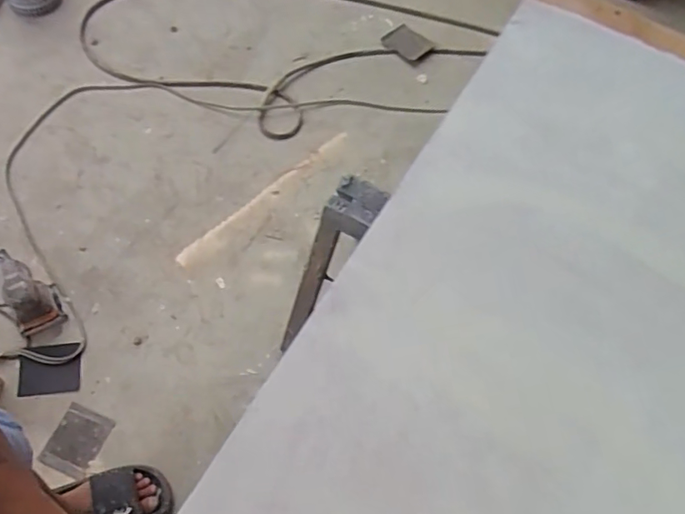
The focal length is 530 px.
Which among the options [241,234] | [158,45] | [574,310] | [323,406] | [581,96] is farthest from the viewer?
[158,45]

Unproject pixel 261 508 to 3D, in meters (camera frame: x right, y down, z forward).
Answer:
(-0.084, 0.261, 0.524)

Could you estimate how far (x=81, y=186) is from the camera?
4.517 ft

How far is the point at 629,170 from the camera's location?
772 millimetres

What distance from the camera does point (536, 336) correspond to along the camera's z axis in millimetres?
644

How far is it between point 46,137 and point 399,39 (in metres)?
1.080

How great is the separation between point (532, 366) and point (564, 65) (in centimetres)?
47.5

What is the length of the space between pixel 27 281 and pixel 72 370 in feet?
0.735

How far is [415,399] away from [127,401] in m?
0.819

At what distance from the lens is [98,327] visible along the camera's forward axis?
4.019 feet

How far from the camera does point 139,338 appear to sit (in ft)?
4.019

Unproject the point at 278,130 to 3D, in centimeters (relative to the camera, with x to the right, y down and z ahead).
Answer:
(-18.4, -35.4, 154.2)

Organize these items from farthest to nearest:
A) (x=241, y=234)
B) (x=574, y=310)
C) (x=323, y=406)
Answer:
(x=241, y=234) > (x=574, y=310) > (x=323, y=406)

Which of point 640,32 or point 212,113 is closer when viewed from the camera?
point 640,32

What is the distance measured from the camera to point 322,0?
1.759 m

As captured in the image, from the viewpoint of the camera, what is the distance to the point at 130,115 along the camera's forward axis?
1490 mm

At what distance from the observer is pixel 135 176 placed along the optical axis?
141.6 cm

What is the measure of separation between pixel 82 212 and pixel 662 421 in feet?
4.221

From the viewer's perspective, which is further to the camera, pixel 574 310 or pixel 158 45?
pixel 158 45

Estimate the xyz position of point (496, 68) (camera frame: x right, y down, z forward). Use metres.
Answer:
(0.225, -0.275, 0.836)

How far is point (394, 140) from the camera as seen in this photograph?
1587mm

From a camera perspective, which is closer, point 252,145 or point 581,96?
point 581,96

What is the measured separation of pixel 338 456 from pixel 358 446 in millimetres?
24
